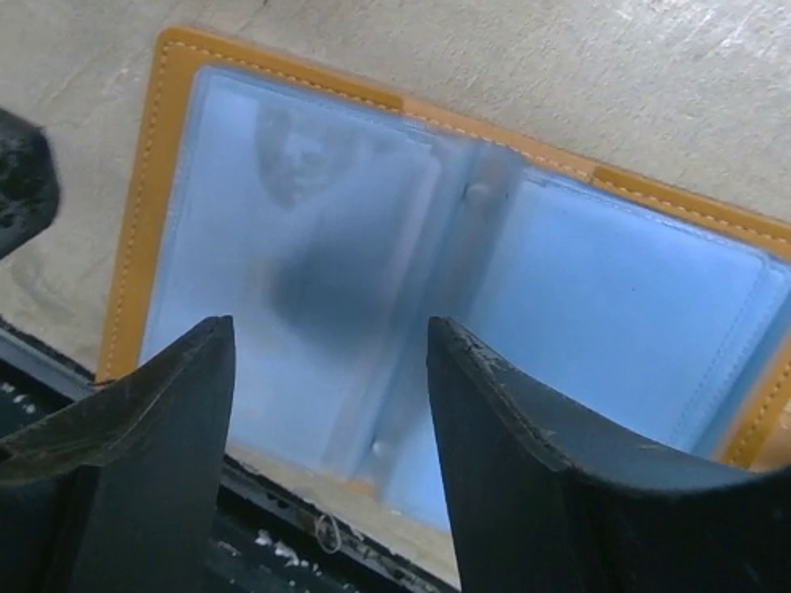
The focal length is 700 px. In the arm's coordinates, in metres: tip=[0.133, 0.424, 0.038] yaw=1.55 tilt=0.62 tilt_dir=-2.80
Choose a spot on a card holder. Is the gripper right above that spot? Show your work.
Card holder: pixel (344, 214)
Spot straight below the gripper: (346, 309)
Gap right in the image: about 0.000 m
Gap up in the image: about 0.023 m
Image right, in the arm's axes = (cos(yaw), sin(yaw)) = (cos(1.55), sin(1.55)) = (0.021, 1.000)
Image up, in the arm's axes = (-sin(yaw), cos(yaw)) = (-1.000, 0.021)
Move = gap right * image right + gap up * image up = 0.000 * (0.021, 1.000) + 0.023 * (-1.000, 0.021) = (-0.023, 0.000) m
Target = tip + move = (0.133, 0.424) + (-0.023, 0.000) = (0.110, 0.424) m
Distance to move = sqrt((-0.023)^2 + 0.000^2) = 0.023 m
Lined up (within 0.02 m)? 0.023 >= 0.02, so no
